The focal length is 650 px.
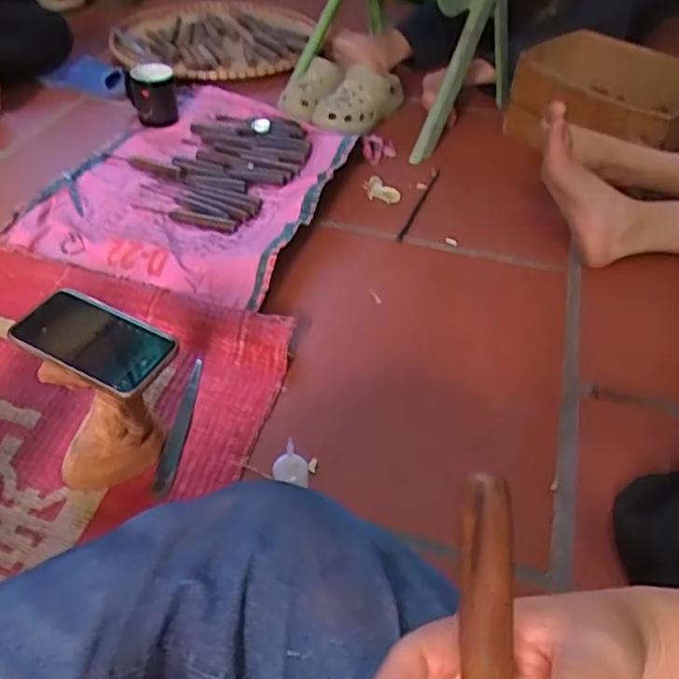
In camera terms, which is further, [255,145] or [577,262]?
[255,145]

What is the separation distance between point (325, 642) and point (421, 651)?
11.5cm

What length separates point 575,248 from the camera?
0.980m

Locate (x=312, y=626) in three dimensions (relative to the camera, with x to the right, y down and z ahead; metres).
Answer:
(-0.014, 0.151, 0.341)

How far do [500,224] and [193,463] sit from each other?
2.082 ft

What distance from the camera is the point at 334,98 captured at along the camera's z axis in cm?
118.3

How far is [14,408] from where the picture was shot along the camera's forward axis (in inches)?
29.63

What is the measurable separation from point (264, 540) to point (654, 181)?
0.858m

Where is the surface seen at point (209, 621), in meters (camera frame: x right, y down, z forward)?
(-0.069, 0.150, 0.345)

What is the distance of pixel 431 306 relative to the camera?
966 mm

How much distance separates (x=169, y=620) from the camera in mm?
354

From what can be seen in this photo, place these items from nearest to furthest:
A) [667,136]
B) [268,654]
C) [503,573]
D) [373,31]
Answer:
[503,573]
[268,654]
[667,136]
[373,31]

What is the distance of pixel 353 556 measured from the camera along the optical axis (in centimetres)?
36.9

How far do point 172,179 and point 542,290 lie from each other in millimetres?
622

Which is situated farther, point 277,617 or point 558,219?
point 558,219

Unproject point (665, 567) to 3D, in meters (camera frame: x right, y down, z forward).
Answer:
(0.320, 0.224, 0.636)

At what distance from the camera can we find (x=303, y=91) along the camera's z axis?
121.5 centimetres

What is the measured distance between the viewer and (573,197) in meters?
0.926

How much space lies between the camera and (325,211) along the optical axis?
3.284ft

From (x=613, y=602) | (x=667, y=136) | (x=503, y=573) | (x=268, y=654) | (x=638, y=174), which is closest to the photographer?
(x=503, y=573)

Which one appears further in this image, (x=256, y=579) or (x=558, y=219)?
(x=558, y=219)

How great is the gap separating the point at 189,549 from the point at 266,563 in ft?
0.146

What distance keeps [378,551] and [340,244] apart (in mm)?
668
